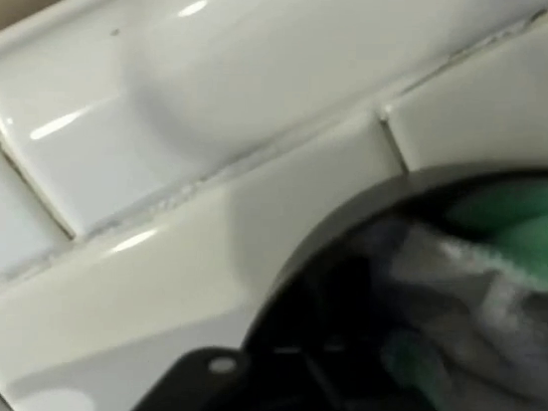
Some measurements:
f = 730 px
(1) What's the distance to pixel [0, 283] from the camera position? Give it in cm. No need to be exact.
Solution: 17 centimeters
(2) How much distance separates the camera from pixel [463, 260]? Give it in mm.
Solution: 146 millimeters
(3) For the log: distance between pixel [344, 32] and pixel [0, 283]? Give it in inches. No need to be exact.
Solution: 4 inches
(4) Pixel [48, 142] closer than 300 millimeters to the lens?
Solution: Yes
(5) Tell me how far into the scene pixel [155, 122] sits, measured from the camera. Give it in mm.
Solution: 160 millimeters
